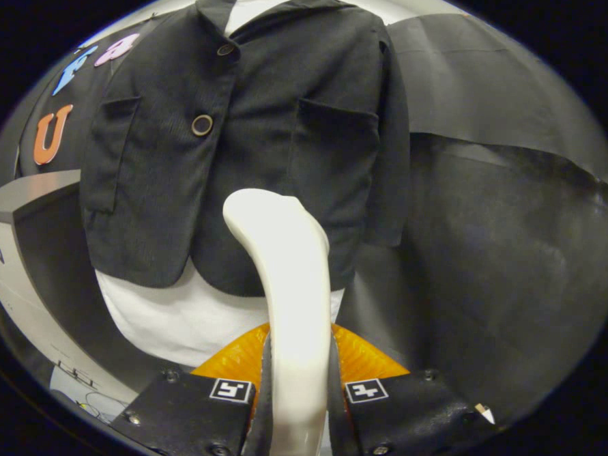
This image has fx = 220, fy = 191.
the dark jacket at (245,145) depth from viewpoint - 0.183 meters
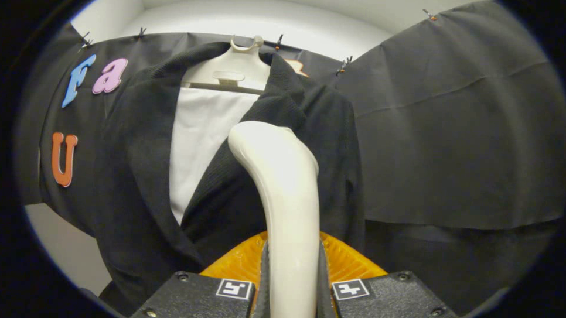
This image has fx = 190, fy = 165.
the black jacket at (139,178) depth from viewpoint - 0.155 meters
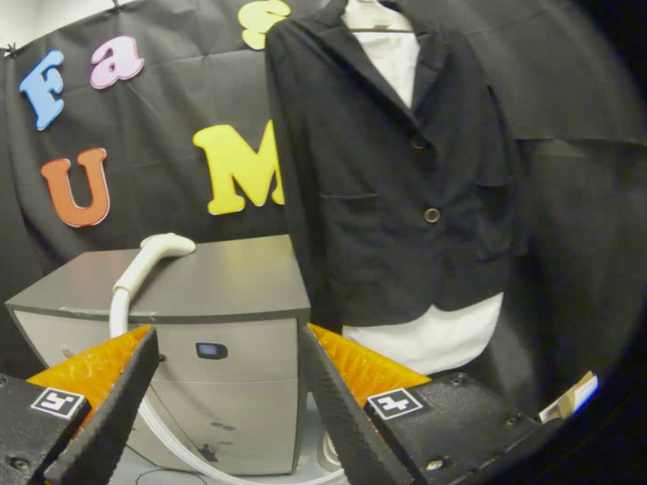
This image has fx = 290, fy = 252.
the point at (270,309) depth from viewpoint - 0.333 meters
